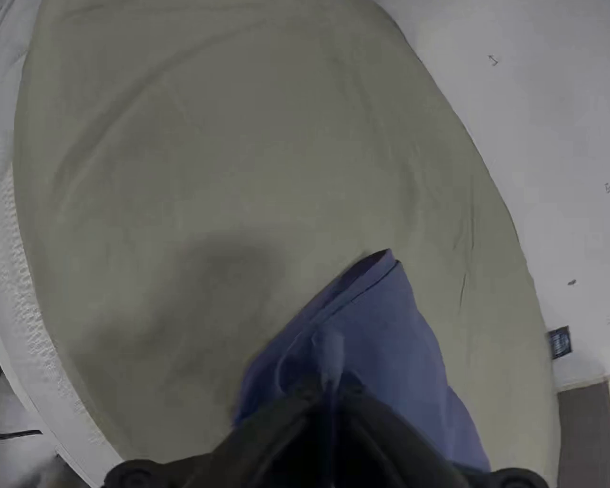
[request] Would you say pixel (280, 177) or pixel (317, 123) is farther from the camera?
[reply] pixel (317, 123)
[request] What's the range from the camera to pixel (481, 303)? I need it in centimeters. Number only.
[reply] 30.8
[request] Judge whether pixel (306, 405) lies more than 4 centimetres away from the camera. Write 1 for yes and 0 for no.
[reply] 1
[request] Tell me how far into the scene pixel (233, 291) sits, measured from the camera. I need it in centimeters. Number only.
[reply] 14.3
